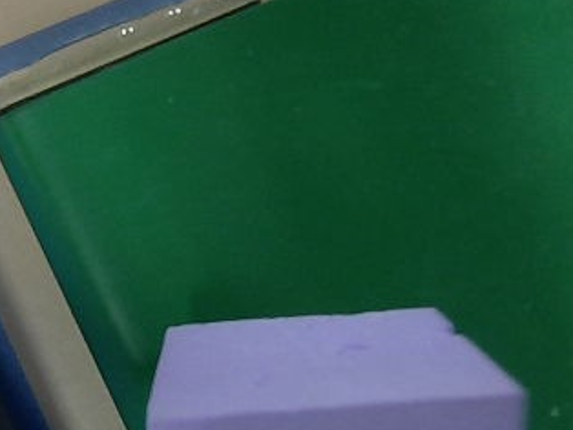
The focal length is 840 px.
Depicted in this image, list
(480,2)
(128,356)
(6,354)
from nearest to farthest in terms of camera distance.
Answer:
(128,356)
(480,2)
(6,354)

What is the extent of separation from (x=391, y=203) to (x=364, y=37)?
45 millimetres

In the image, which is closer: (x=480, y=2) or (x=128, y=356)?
(x=128, y=356)

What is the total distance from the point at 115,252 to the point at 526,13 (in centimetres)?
12.8

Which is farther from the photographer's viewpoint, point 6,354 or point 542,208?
point 6,354

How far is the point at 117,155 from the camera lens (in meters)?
0.214

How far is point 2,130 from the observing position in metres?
0.213

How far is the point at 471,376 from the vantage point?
0.138 metres

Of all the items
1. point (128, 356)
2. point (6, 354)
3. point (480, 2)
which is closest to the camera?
point (128, 356)

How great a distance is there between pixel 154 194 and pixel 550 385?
113 millimetres

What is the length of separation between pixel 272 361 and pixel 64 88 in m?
0.102

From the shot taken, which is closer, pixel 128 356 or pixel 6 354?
pixel 128 356

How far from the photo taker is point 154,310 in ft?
0.688

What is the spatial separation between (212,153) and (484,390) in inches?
4.23

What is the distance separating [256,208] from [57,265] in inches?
2.06

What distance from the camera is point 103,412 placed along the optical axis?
0.893 feet

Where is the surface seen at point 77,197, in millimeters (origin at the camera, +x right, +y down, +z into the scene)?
(-53, -4, 211)

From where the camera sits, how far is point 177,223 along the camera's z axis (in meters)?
0.213

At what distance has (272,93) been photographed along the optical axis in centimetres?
22.1

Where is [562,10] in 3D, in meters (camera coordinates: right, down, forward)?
(0.076, -0.056, 0.234)

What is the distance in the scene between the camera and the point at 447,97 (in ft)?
0.744

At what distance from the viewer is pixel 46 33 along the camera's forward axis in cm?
28.6

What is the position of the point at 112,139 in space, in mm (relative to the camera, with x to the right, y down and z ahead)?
(-44, -19, 214)
